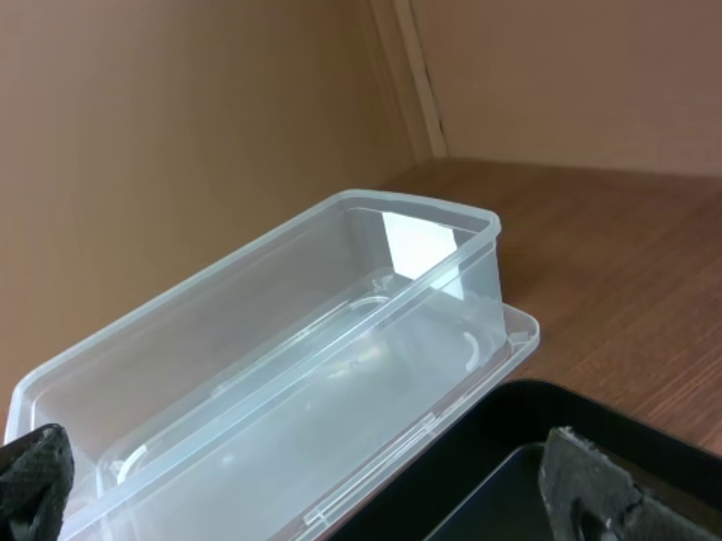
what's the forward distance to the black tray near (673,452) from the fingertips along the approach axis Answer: 3.8 inches
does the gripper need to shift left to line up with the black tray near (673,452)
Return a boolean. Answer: false
